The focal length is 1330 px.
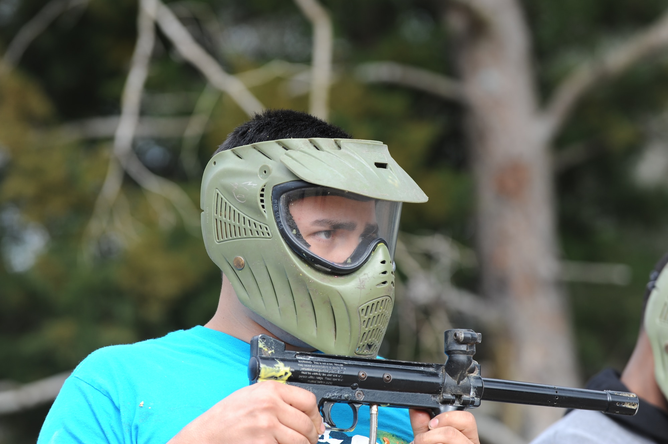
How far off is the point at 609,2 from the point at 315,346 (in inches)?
464

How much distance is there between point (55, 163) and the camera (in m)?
11.1

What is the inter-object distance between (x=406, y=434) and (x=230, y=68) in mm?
9111

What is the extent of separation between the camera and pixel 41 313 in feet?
39.6

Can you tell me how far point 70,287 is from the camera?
10719 millimetres

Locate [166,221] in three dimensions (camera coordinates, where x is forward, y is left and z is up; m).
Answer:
(11.77, 1.49, 0.00)

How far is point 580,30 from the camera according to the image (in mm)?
14250

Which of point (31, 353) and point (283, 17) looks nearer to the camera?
point (31, 353)

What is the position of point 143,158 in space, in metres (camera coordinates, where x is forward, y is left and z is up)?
(15.01, 2.16, 0.71)

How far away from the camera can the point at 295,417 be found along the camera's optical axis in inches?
129

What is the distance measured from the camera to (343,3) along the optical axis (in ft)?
47.1

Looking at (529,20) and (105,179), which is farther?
(529,20)

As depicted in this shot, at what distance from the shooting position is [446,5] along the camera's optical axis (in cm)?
1343

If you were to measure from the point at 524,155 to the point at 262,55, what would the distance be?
407 centimetres

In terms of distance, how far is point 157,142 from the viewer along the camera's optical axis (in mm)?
14625

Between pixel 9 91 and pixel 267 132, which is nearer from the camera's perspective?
pixel 267 132

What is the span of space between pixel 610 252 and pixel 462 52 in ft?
12.3

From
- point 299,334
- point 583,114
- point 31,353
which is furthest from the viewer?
point 583,114

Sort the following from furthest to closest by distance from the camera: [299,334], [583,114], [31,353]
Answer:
[583,114] → [31,353] → [299,334]

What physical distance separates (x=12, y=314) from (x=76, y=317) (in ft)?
5.03

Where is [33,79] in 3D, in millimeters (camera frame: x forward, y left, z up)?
(13398, 3032, 1437)

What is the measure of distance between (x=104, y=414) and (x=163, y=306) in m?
7.96

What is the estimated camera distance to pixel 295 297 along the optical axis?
12.5 ft
